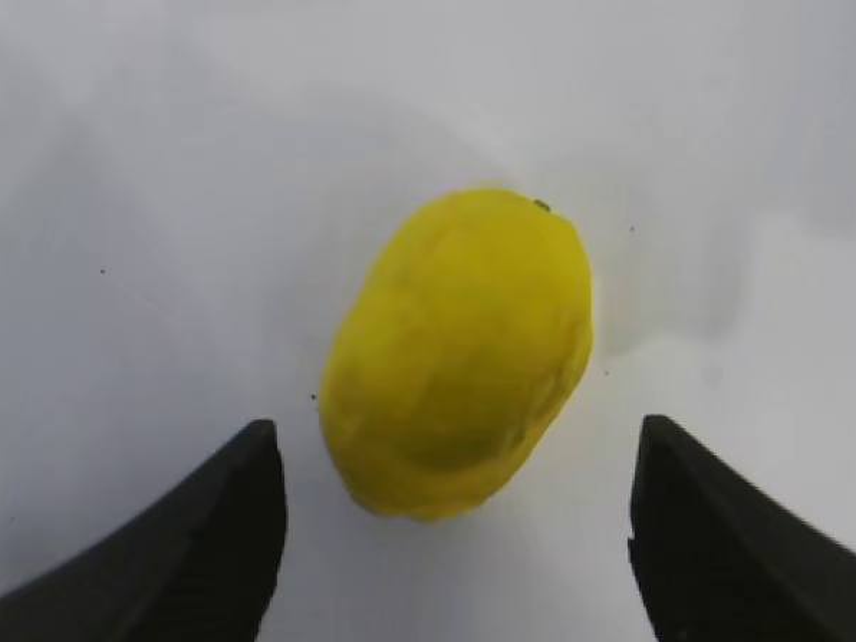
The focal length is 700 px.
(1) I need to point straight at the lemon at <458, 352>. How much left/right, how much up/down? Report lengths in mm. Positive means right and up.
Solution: (1, 17)
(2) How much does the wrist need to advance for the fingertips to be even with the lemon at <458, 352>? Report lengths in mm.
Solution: 10
